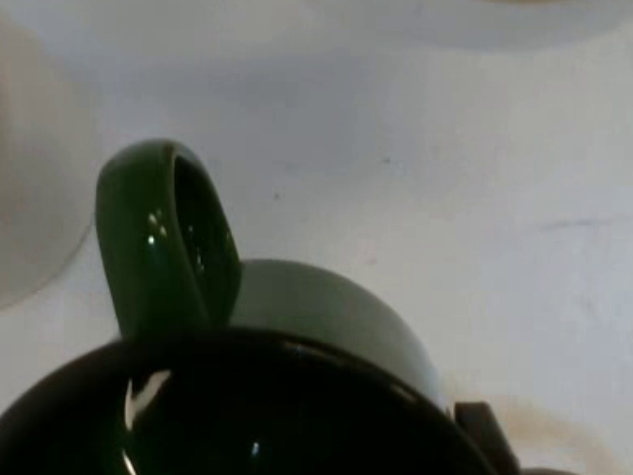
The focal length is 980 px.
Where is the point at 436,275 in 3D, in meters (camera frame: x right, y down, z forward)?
(0.039, 0.012, 0.321)

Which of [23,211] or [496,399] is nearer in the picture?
[23,211]

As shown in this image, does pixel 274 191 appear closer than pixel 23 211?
No

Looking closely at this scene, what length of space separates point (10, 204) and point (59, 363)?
8.4cm

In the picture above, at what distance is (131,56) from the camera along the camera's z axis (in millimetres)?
345

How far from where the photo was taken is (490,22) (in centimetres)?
33.0

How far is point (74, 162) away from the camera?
0.309 m

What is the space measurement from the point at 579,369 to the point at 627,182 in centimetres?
6.1

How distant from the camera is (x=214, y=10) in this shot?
0.344 m

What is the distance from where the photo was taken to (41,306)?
33.7 cm

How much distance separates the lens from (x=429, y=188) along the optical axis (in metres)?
0.325

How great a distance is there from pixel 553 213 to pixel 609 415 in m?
0.065

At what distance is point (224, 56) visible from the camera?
0.341m

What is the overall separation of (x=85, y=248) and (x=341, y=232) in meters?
0.089

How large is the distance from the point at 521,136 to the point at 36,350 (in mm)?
177

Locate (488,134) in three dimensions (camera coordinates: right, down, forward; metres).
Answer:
(0.056, -0.033, 0.325)

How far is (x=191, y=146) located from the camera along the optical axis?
33.7 cm

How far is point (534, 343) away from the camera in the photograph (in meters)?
0.314

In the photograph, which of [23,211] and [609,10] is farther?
[609,10]

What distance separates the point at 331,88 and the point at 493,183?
62mm

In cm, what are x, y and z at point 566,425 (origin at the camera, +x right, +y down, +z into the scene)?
(7.8, 5.9, 31.0)
